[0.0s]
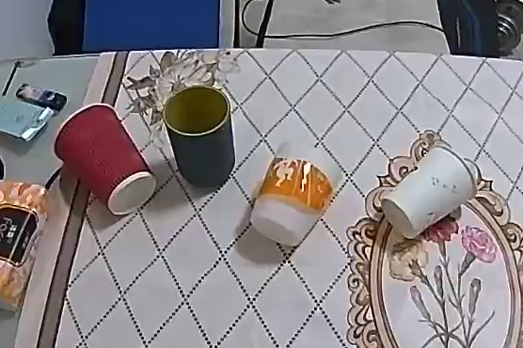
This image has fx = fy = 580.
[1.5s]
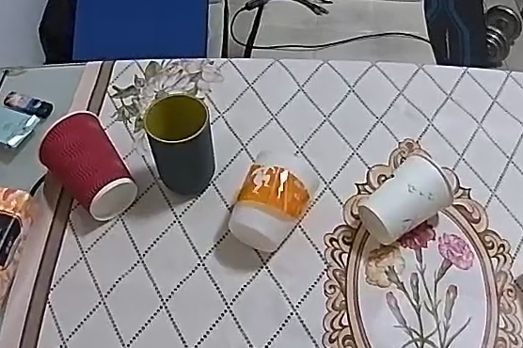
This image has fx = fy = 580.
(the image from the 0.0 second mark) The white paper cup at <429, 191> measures 0.06 m across.
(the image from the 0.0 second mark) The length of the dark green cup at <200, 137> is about 0.11 m.
